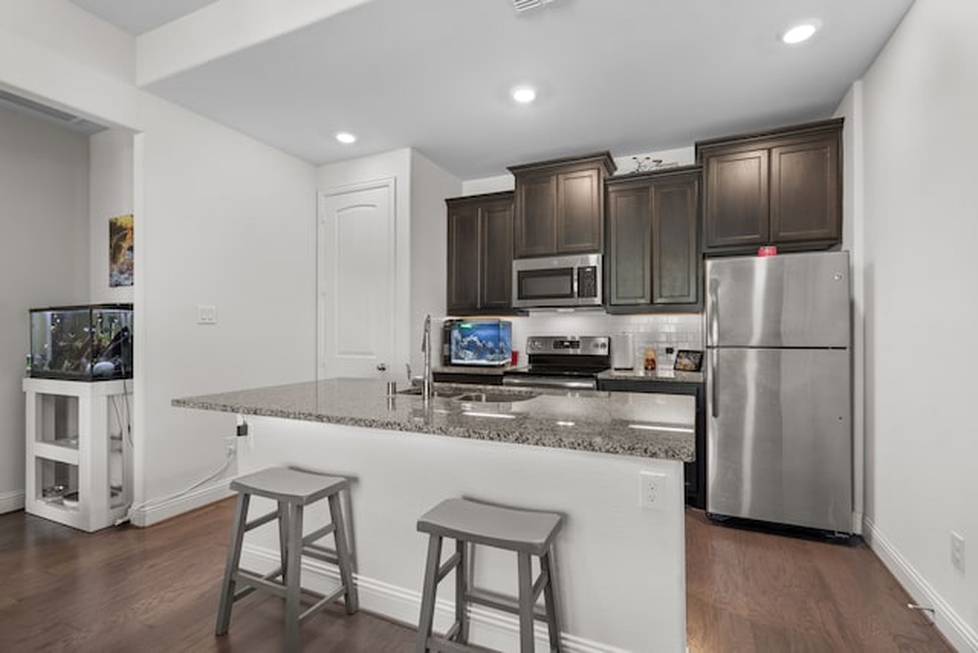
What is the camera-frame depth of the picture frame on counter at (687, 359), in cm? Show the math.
Opposite edges: (674, 360), (703, 360)
True size across the view ≈ 21.5 cm
Apparent size = 703 - 674 = 29 px
Focal length ≈ 470 px
Distance = focal length * true size / apparent size = 470 * 21.5 / 29 = 348.4 cm
